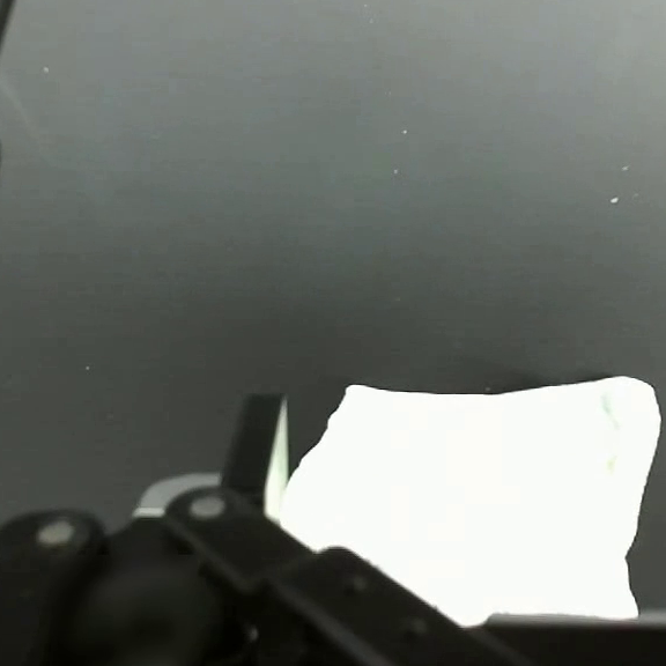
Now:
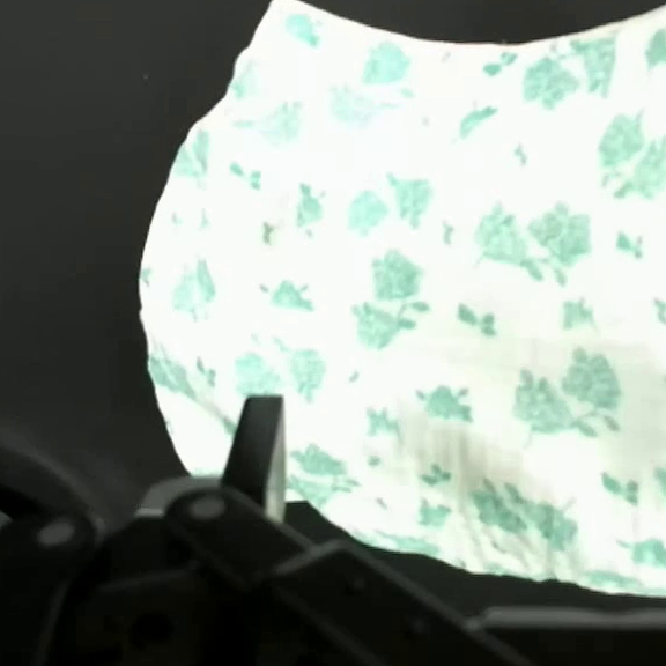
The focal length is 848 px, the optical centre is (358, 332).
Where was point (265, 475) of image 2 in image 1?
on the gripper
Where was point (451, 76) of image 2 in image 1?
[469, 417]
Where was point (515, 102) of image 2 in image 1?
[511, 433]
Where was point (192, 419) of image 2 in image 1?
hidden
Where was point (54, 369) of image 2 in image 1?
hidden
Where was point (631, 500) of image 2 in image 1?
hidden
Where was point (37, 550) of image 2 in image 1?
on the gripper
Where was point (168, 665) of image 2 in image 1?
on the gripper
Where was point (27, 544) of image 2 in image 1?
on the gripper
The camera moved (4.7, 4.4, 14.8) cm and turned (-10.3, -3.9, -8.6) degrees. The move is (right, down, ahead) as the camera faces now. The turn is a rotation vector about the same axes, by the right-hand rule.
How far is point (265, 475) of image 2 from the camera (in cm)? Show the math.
Match in image 1: it moves with the camera, so can't triangulate
Depth ~ 12.7 cm
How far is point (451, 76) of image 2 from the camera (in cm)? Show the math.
Match in image 1: (469, 417)
Lens distortion: small
Corrected for the turn = (469, 417) rotated by (10.3, 3.9, 8.6) degrees = (525, 285)
Parallax in y = 285 - 76 = 209 px
Pixels from centre = 285 - 332 = -47 px
Depth = (focal length * move down - pixels from centre * move ahead) / parallax = (848 * 4.4 - (-47) * 14.8) / 209 = (3731.2 - (-695.6)) / 209 = 4426.8 / 209 = 21.2 cm
